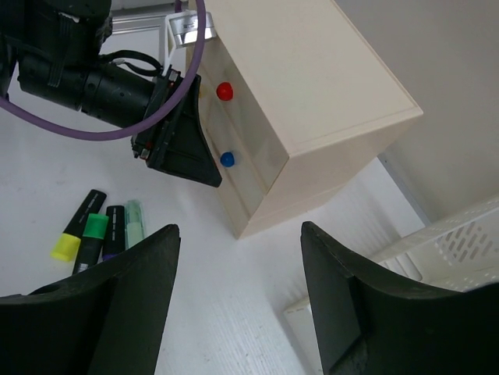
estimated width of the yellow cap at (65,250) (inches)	1.1
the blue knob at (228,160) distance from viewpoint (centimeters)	37.8
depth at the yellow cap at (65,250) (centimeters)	39.2
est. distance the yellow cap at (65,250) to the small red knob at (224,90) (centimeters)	28.8
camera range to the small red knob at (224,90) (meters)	0.318
